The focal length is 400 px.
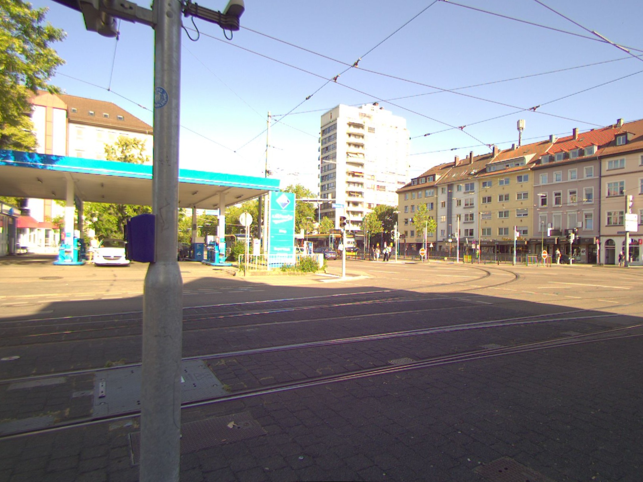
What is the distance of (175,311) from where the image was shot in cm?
788

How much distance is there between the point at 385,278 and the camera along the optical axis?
54.7 ft

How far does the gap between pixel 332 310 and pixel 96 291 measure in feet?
26.9

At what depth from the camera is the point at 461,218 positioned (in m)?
74.8

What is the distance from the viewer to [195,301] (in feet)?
30.4

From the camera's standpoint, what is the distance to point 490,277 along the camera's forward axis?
1739 cm

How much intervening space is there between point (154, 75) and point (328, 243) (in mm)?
51654

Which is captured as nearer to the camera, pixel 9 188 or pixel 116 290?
pixel 116 290

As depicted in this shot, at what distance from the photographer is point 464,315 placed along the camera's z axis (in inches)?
299

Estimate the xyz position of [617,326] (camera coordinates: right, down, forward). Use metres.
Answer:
(5.29, 1.47, 6.85)

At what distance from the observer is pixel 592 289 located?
12.6m

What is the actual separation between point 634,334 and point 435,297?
4.51 metres

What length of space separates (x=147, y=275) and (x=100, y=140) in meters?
49.2

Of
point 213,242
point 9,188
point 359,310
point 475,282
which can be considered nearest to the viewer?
point 359,310

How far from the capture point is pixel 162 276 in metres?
15.8

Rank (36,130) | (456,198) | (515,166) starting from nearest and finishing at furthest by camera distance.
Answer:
(36,130) → (515,166) → (456,198)

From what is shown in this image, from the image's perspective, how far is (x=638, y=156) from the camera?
4953 centimetres

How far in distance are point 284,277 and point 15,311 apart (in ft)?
32.5

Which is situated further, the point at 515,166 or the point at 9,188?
the point at 515,166

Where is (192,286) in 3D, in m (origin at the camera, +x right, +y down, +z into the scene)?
(-4.42, 1.51, 13.76)

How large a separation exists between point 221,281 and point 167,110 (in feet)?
45.2

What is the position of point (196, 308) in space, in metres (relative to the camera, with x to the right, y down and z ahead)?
(-2.61, 1.36, 8.37)

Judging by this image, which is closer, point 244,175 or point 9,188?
point 244,175
